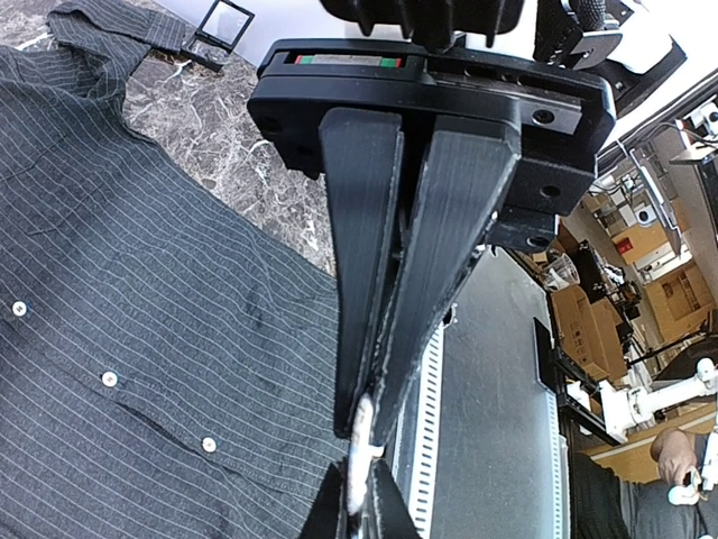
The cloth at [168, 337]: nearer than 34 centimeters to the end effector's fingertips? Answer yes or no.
Yes.
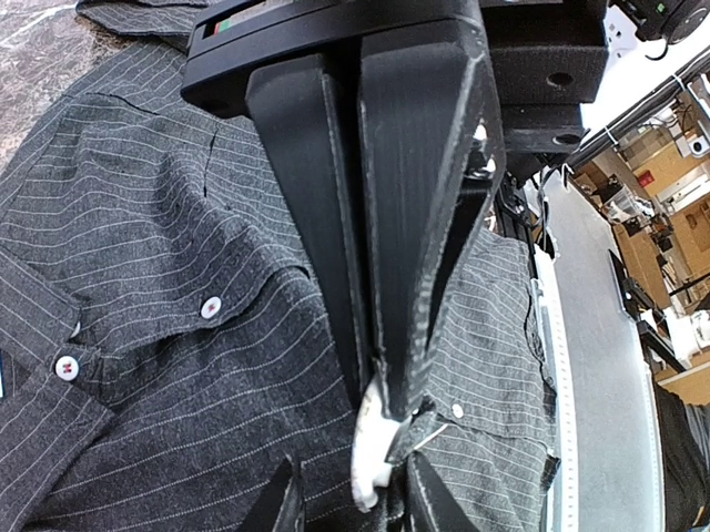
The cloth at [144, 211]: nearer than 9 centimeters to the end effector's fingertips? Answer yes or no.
No.
